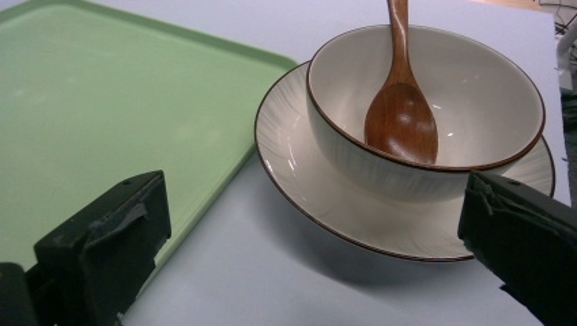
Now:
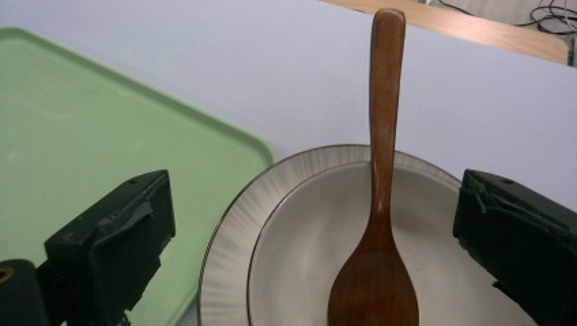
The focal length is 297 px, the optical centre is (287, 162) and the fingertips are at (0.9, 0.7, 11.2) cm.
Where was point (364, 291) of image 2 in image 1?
[391, 116]
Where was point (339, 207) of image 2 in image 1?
[364, 74]
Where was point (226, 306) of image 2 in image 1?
[276, 154]
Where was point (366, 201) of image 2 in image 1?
[389, 54]
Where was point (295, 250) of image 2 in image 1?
[331, 108]
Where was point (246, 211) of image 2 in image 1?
[284, 95]
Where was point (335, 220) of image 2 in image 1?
[361, 88]
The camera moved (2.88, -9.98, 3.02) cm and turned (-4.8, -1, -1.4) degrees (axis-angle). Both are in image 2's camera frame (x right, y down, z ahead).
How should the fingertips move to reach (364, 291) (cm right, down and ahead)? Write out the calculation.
Same point in image 1: (391, 116)
Lens distortion: small
Without the rotation = (391, 116) rotated by (4.8, 1, 1.4) degrees = (400, 92)
Parallax in y = 92 - 291 = -199 px
Pixels from centre = 92 - 162 = -70 px
Depth = (focal length * move down - pixels from centre * move ahead) / parallax = (297 * (-9.98) - (-70) * 3.02) / (-199) = (-2964.06 - (-211.4)) / (-199) = -2752.66 / (-199) = 13.8 cm
Right of the camera = (x - centre x) * depth / focal length = (364 - 287) * 13.8 / 297 = 3.6 cm
Down from the camera = (y - centre y) * depth / focal length = (291 - 162) * 13.8 / 297 = 6.0 cm
From the fingertips = (right, down, depth) - fingertips = (3.6, 6.0, 13.8) - (0.9, 0.7, 11.2) = (2.7, 5.3, 2.6) cm
Would the fingertips close on that exact spot? no
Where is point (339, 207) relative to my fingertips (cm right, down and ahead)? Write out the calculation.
Same point in image 1: (364, 74)
Lens distortion: small
Without the rotation = (364, 74) rotated by (4.8, 1, 1.4) degrees = (374, 48)
Parallax in y = 48 - 207 = -159 px
Pixels from centre = 48 - 162 = -114 px
Depth = (focal length * move down - pixels from centre * move ahead) / parallax = (297 * (-9.98) - (-114) * 3.02) / (-159) = (-2964.06 - (-344.28)) / (-159) = -2619.78 / (-159) = 16.5 cm
Right of the camera = (x - centre x) * depth / focal length = (339 - 287) * 16.5 / 297 = 2.9 cm
Down from the camera = (y - centre y) * depth / focal length = (207 - 162) * 16.5 / 297 = 2.5 cm
From the fingertips = (right, down, depth) - fingertips = (2.9, 2.5, 16.5) - (0.9, 0.7, 11.2) = (2.0, 1.8, 5.3) cm
Would the fingertips close on that exact spot? no
